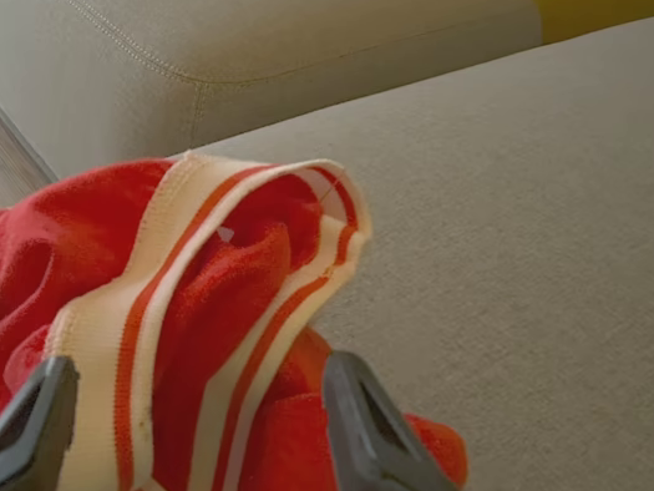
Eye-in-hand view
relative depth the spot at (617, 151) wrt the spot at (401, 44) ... -7 inches
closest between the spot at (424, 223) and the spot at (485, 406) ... the spot at (485, 406)
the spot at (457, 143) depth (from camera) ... 18 inches
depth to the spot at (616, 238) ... 16 inches
